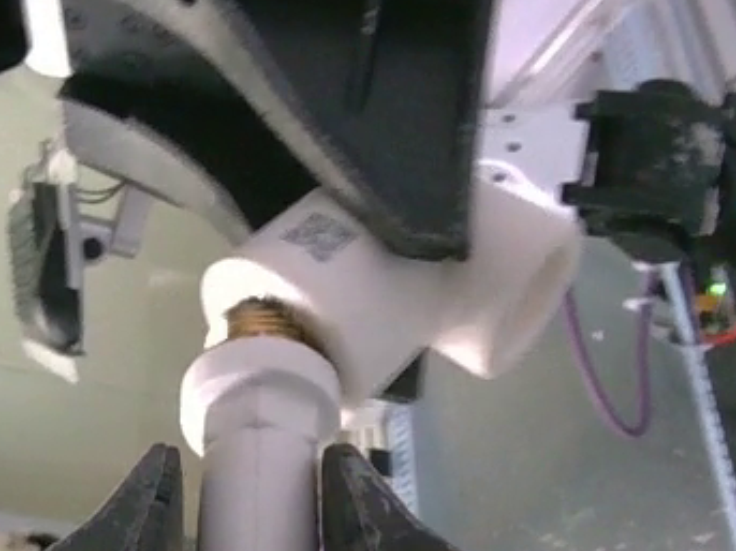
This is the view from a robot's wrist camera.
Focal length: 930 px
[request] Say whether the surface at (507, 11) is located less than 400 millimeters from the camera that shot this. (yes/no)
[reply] No
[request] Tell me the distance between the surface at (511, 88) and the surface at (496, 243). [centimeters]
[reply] Approx. 75.9 centimeters
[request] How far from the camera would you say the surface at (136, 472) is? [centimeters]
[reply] Approx. 11.9 centimeters
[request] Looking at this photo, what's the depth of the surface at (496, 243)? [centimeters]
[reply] Approx. 17.1 centimeters
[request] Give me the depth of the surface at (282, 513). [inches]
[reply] Approx. 4.9 inches
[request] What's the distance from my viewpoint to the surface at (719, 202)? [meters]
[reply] Approx. 0.538 meters
